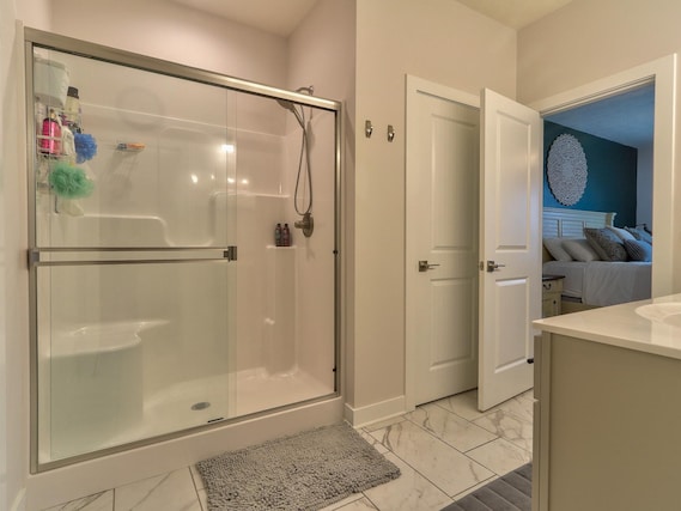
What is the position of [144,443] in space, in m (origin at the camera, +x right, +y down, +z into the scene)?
(-0.87, 0.83, 1.50)

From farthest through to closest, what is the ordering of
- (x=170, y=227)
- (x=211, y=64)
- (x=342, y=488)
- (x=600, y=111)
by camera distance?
(x=600, y=111), (x=211, y=64), (x=170, y=227), (x=342, y=488)

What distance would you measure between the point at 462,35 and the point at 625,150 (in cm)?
488

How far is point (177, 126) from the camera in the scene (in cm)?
216

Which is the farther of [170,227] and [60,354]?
[170,227]

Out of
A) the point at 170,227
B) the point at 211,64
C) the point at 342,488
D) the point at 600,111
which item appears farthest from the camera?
the point at 600,111

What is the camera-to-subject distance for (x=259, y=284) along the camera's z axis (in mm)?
2582

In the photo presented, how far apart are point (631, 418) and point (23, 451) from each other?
1.92m

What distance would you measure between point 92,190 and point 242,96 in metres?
1.22

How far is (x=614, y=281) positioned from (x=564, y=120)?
86.2 inches

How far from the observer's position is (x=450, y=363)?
232 cm

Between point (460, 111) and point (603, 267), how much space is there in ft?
7.99

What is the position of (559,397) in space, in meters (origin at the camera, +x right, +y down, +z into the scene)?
(0.54, 0.35, 0.82)

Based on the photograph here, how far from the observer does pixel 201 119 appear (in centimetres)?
219

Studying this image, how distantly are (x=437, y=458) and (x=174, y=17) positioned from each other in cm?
314

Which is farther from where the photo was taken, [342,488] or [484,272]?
[484,272]

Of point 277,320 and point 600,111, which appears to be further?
point 600,111

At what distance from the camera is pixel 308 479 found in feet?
4.73

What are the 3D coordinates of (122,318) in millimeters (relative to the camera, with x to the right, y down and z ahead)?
(-1221, 356, 1896)

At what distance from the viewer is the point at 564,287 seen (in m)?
3.69

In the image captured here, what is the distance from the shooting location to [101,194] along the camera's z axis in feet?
6.10

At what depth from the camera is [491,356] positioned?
2.12 m

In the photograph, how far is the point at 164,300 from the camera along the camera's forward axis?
2.03 metres
